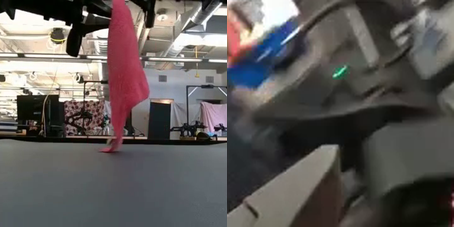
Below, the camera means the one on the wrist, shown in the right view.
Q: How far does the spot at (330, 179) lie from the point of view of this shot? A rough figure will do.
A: 93 mm
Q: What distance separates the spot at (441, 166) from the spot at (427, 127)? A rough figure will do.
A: 21 mm
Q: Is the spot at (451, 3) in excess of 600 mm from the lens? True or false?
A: true
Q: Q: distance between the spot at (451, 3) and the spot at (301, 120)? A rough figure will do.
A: 1111 mm
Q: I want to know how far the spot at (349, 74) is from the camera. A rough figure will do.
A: 272 mm
